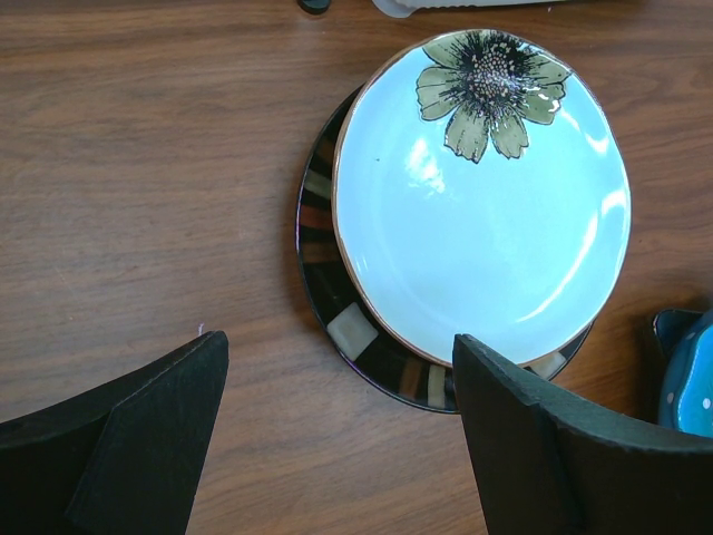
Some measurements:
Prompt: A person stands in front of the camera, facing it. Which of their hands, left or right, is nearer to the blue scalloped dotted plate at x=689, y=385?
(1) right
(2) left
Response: (2)

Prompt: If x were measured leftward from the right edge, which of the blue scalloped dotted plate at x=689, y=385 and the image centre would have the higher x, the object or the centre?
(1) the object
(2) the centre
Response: (2)

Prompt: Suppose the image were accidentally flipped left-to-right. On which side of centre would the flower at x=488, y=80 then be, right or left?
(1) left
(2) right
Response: (1)

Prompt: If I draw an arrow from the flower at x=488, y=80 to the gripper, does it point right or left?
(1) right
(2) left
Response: (2)

